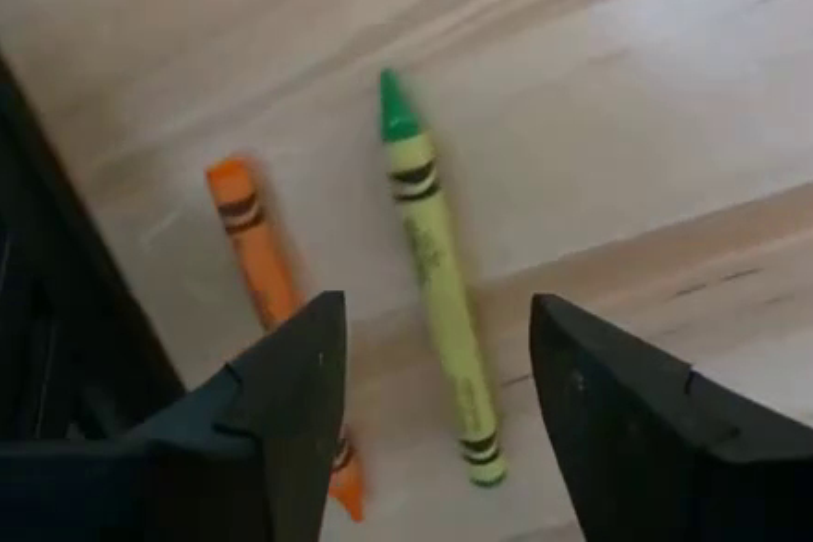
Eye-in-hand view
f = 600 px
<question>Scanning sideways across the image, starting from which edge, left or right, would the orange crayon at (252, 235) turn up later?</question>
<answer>right</answer>
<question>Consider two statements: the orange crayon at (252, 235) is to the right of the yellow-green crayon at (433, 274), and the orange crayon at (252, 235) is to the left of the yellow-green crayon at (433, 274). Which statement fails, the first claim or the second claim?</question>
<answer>the first claim</answer>
